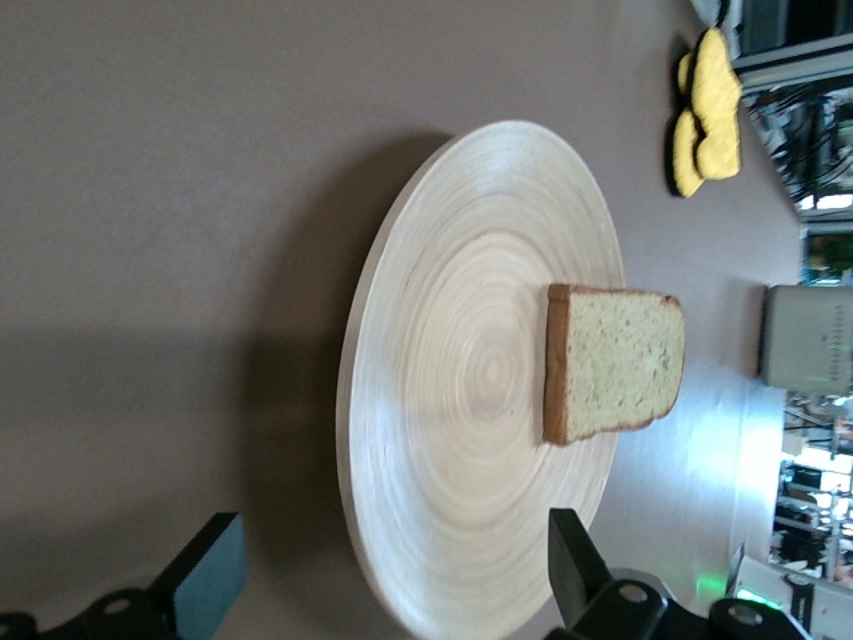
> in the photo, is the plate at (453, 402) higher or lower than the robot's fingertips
Higher
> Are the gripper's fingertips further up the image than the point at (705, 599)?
Yes
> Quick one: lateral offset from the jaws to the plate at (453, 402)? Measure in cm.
Right by 2.3 cm
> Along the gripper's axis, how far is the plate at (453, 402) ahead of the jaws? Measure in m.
0.134 m
